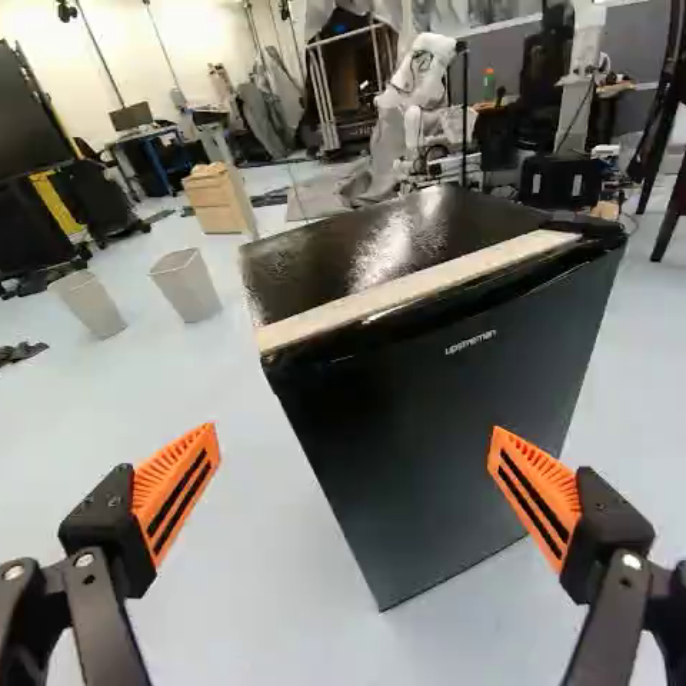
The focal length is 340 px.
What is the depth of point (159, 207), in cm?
538.9
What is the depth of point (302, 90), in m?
6.340
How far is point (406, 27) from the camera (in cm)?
283.1
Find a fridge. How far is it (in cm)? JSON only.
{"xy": [445, 416], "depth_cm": 48.3}
